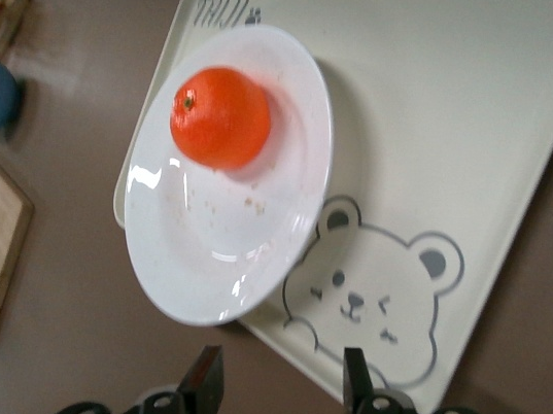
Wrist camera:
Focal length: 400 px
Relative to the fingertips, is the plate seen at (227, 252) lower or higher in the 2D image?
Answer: The plate seen at (227, 252) is higher in the 2D image.
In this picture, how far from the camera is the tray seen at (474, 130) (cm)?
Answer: The scene depth at the tray seen at (474, 130) is 22cm.
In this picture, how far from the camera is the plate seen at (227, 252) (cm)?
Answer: The scene depth at the plate seen at (227, 252) is 31cm.
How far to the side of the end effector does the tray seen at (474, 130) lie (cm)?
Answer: The left/right displacement of the tray seen at (474, 130) relative to the tool tip is 10cm right.
